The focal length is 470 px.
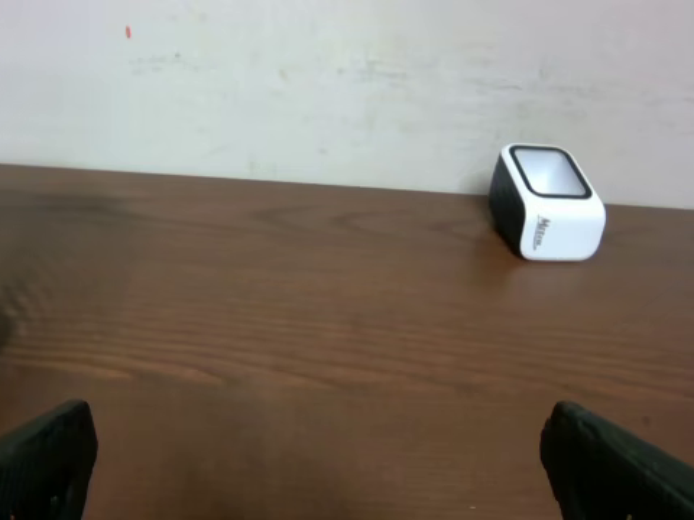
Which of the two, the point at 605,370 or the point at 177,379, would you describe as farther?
the point at 605,370

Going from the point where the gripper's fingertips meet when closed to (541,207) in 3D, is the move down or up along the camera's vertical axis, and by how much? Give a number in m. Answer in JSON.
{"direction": "up", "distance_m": 0.086}

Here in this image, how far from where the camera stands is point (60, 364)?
12.12 inches

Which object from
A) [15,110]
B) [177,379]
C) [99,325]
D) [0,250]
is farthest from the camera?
[15,110]

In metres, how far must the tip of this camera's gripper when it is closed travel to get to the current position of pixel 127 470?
0.212

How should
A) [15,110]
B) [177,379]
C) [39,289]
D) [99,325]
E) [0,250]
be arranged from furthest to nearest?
[15,110] → [0,250] → [39,289] → [99,325] → [177,379]

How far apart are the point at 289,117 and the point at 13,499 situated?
0.538m

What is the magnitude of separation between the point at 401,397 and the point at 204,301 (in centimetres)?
17.7

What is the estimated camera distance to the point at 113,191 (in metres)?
0.537

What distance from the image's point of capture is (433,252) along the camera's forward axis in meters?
0.493

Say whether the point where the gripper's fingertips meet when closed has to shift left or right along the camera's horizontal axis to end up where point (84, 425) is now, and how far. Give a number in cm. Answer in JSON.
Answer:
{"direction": "left", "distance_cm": 4.6}

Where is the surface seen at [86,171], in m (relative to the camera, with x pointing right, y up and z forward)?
(-0.333, 0.113, 0.576)

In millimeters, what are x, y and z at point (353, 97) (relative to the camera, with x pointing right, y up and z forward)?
(7, 193, 559)

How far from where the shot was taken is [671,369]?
0.377m

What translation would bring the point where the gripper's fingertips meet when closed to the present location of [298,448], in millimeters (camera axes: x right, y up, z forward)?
(-22, -79, 183)

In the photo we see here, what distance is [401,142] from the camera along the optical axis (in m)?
0.592

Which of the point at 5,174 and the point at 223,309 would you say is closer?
the point at 223,309

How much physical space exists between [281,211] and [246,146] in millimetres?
110

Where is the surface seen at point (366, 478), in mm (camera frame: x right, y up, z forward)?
(11, -125, 267)

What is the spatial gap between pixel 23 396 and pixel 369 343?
0.777 ft

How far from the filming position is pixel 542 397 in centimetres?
33.5

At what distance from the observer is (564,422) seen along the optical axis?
88mm

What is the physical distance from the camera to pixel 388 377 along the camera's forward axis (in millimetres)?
336

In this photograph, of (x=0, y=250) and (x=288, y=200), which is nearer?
(x=0, y=250)

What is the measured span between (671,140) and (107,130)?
70.7 centimetres

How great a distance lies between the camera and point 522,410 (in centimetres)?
32.3

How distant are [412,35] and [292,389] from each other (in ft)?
1.359
